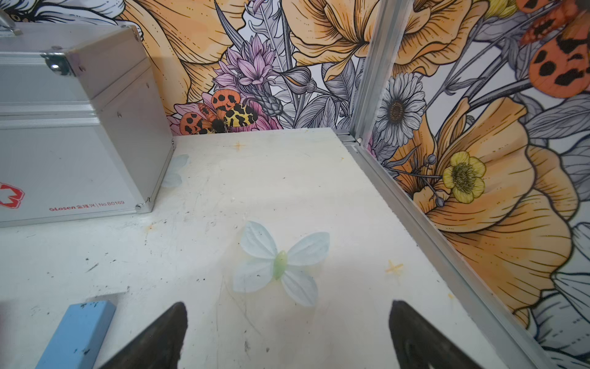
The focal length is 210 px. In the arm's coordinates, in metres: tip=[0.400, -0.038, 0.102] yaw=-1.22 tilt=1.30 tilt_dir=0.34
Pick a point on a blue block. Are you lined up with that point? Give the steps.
Blue block: pixel (74, 345)
Going straight down, the gripper lands at: (282, 366)
Error right in the picture ~ -0.154 m
Error up in the picture ~ 0.010 m
Picture right, in the arm's axes = (cos(yaw), sin(yaw)) = (cos(-1.22), sin(-1.22)) = (0.344, -0.939)
Picture up, in the arm's axes = (-sin(yaw), cos(yaw)) = (0.939, 0.344)
Move = error right * picture right + error up * picture up = -0.154 * (0.344, -0.939) + 0.010 * (0.939, 0.344) = (-0.044, 0.148) m
New position = tip + move = (0.400, -0.038) + (-0.044, 0.148) = (0.356, 0.110) m
Distance to move = sqrt((-0.044)**2 + 0.148**2) = 0.154 m
Lined up (within 0.02 m)? 0.154 >= 0.02, so no
